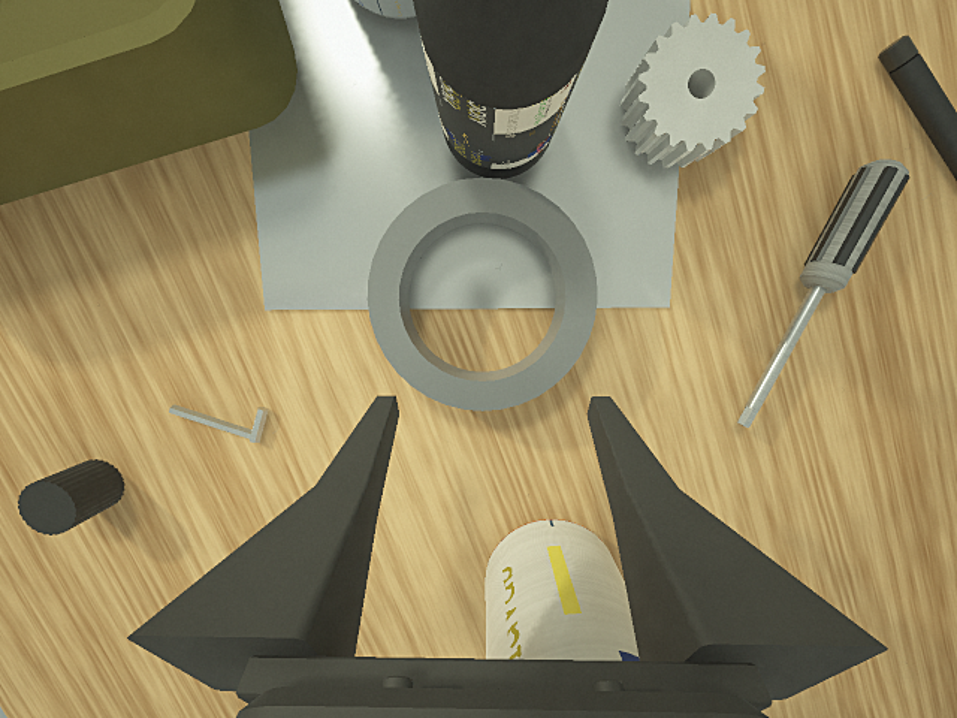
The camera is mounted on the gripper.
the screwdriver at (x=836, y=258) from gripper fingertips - 18 cm
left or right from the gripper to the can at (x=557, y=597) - right
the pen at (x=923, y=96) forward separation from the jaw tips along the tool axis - 12 cm
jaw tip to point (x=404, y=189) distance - 12 cm
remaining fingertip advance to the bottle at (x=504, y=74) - 4 cm
